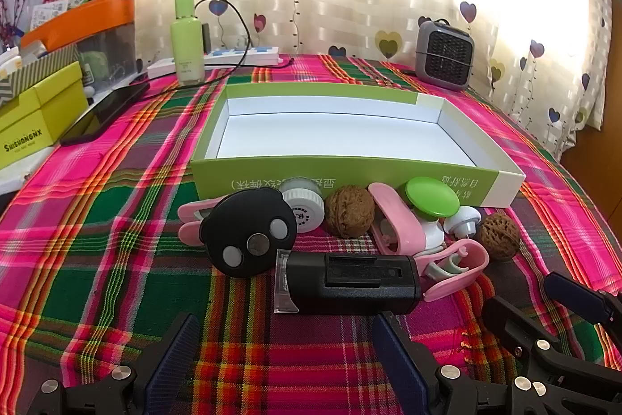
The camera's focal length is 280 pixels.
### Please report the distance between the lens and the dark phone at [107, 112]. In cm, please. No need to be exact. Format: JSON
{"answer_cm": 28}

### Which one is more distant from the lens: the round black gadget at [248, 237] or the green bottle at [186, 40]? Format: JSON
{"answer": "green bottle"}

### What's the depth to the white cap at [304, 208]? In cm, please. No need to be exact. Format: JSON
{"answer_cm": 14}

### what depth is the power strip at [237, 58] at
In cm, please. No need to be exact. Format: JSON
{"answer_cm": 40}

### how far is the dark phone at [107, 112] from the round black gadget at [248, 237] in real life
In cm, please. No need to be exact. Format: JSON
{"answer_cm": 32}

